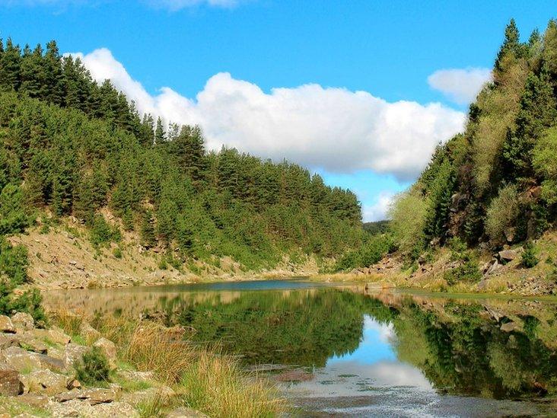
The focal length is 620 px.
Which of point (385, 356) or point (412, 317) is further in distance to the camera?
point (412, 317)

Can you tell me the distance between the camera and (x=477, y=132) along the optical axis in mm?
74538

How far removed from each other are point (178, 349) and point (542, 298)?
108 ft

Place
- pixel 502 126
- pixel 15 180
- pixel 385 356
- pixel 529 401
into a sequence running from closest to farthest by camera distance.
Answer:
pixel 529 401, pixel 385 356, pixel 15 180, pixel 502 126

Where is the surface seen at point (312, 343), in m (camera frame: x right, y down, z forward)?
(1.61, 6.33, 29.25)

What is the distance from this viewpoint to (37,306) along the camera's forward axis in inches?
845

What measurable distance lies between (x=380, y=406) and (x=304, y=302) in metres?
39.6

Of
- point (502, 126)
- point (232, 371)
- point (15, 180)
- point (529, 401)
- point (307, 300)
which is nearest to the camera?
point (529, 401)

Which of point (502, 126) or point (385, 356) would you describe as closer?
point (385, 356)

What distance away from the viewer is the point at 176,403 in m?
15.0

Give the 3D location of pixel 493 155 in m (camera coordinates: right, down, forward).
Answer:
(24.98, -6.19, 71.20)

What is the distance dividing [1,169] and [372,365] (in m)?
15.4

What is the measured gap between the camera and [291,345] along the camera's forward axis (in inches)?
1111

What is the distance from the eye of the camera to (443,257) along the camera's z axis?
259ft

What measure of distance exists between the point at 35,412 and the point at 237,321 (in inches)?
1045

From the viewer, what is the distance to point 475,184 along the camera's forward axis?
78.5 meters

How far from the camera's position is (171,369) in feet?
60.9

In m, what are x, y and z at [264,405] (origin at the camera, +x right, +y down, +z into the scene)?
(-0.32, 4.52, 14.28)

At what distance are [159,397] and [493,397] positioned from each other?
8.83 metres

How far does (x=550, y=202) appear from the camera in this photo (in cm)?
5591

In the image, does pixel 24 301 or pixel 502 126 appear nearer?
pixel 24 301

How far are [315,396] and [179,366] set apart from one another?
438 cm

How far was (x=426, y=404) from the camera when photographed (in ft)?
52.9
